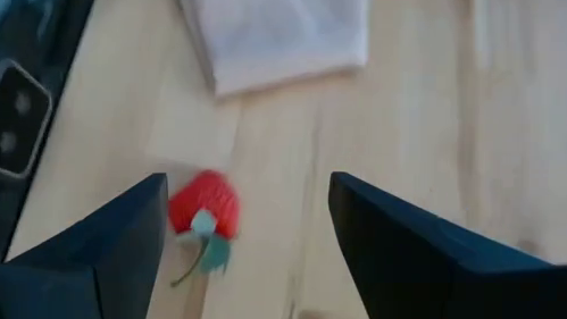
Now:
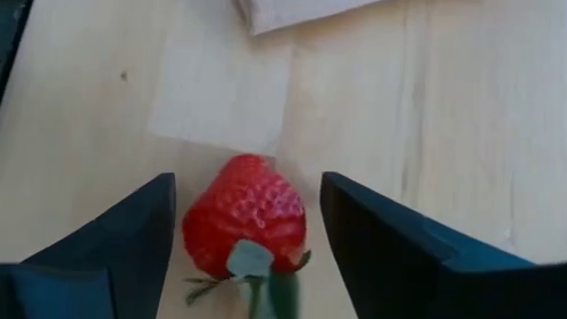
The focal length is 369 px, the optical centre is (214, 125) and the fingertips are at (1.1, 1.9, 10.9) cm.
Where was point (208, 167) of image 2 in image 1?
[183, 176]
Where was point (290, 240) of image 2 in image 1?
[227, 221]
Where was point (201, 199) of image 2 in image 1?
[178, 194]
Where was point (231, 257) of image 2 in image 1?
[193, 220]
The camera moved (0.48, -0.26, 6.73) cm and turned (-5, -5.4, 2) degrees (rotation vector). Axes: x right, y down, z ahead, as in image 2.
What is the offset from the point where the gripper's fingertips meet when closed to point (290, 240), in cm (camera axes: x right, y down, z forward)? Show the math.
Match in image 1: (227, 221)
Lens distortion: small
With the camera's turn undone = (227, 221) rotated by (5, 5.4, -2) degrees = (264, 187)
Shift in y = 187 - 240 = -53 px
Pixels from centre = 187 - 125 = 62 px
Depth = (focal length * move down - pixels from centre * move ahead) / shift = (369 * (-0.26) - 62 * 6.73) / (-53) = (-95.94 - 417.26) / (-53) = -513.2 / (-53) = 9.7 cm
Right of the camera = (x - centre x) * depth / focal length = (290 - 214) * 9.7 / 369 = 2.0 cm
Down from the camera = (y - centre y) * depth / focal length = (240 - 125) * 9.7 / 369 = 3.0 cm
From the fingertips = (right, down, depth) - fingertips = (2.0, 3.0, 9.7) - (1.1, 1.9, 10.9) = (0.9, 1.1, -1.2) cm
Between the fingers? yes
